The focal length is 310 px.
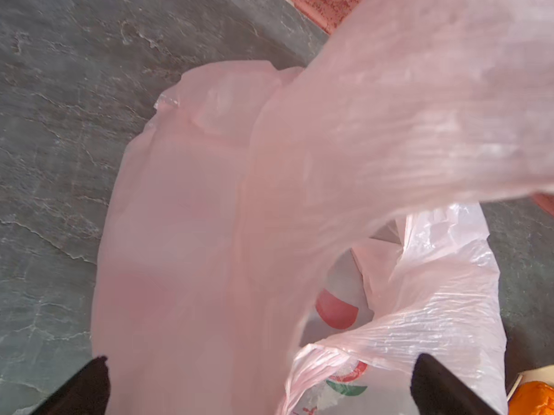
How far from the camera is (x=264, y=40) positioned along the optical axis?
0.385 meters

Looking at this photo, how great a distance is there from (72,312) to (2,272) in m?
0.050

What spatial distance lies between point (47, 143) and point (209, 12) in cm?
23.2

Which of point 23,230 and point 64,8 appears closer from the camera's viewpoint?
point 23,230

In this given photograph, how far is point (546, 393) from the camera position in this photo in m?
0.308

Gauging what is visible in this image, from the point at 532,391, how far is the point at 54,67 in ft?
1.692

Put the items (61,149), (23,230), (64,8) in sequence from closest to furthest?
(23,230)
(61,149)
(64,8)

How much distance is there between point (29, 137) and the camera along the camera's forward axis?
0.225 meters

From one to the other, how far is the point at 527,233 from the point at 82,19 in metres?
0.726

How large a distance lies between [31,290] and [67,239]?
0.123 ft

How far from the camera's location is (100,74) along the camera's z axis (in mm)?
266

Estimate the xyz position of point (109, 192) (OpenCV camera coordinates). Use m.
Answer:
(-0.136, -0.011, 0.242)

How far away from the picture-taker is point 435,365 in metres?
0.090

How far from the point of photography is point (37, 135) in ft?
0.747

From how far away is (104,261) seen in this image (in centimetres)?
22.6

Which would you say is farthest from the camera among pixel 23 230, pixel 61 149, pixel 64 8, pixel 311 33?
pixel 311 33

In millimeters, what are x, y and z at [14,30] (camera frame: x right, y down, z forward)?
(-218, -137, 240)

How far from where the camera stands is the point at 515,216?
0.572 meters

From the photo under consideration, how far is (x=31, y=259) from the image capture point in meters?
0.205

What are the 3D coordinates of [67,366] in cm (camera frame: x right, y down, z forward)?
(-13.9, 9.8, 20.0)

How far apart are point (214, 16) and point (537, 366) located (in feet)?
2.052

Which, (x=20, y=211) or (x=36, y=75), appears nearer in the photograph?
(x=20, y=211)

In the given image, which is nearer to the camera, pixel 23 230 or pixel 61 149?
pixel 23 230
